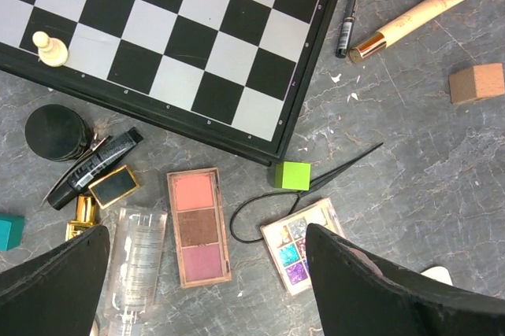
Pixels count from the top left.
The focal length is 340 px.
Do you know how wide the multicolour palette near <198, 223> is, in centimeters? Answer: Something like 4.5 cm.
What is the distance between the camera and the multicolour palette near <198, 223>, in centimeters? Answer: It's about 31.2 cm away.
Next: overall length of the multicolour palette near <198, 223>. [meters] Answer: I'd say 0.105 m.
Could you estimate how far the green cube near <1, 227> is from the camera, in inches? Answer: Approximately 10.9 in.
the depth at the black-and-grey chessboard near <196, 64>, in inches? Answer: The black-and-grey chessboard near <196, 64> sits about 10.9 in away.
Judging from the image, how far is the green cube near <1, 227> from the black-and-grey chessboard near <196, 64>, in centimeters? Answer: Around 20.7 cm, point to point.
